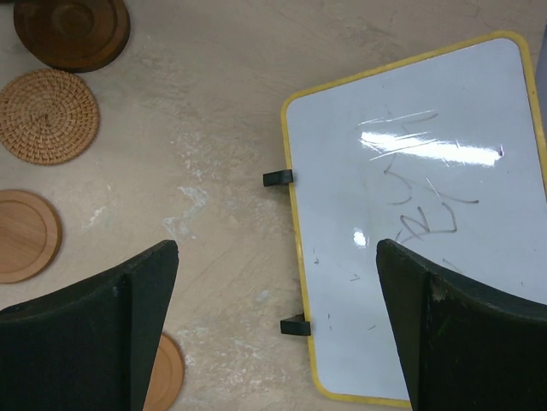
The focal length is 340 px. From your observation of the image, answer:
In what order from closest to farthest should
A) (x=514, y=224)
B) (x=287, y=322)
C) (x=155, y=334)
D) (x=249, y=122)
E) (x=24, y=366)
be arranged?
(x=24, y=366), (x=155, y=334), (x=514, y=224), (x=287, y=322), (x=249, y=122)

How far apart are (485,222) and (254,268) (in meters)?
0.22

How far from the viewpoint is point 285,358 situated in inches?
13.65

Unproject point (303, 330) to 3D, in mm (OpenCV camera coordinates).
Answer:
(23, 113, 316)

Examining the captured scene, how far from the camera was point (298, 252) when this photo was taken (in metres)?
0.33

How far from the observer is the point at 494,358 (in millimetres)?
69

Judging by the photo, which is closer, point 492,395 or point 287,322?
point 492,395

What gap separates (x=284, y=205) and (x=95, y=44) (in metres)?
0.26

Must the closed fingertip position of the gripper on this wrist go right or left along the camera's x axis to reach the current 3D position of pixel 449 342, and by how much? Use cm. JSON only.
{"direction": "right", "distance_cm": 4.6}

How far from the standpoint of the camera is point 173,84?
361 mm

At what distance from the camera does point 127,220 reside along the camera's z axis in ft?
1.12

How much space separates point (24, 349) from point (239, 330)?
300mm

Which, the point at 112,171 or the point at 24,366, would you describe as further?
the point at 112,171

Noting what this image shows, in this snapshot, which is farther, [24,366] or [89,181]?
[89,181]

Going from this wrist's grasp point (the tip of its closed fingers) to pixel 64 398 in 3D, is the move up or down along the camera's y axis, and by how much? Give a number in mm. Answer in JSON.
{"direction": "down", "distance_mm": 26}

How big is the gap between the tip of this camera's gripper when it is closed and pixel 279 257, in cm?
21.0

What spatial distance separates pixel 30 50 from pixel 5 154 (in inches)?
4.31

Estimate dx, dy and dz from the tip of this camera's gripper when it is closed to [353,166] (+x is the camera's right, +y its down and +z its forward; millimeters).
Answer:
(70, -56, 161)

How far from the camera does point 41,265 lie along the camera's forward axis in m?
0.32

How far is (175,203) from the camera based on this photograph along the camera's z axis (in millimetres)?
349

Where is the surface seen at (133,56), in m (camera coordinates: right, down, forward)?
(-0.157, -0.165, 0.358)

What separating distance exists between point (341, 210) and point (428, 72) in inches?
5.50

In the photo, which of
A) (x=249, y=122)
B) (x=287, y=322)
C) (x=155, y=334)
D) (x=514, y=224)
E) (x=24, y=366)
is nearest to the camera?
(x=24, y=366)

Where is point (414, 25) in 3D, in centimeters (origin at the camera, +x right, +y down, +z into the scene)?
(16.6, -22.6, 40.6)

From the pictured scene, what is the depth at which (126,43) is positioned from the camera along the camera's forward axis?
359 millimetres

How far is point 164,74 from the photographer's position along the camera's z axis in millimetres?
361

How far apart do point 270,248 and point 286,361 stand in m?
0.12
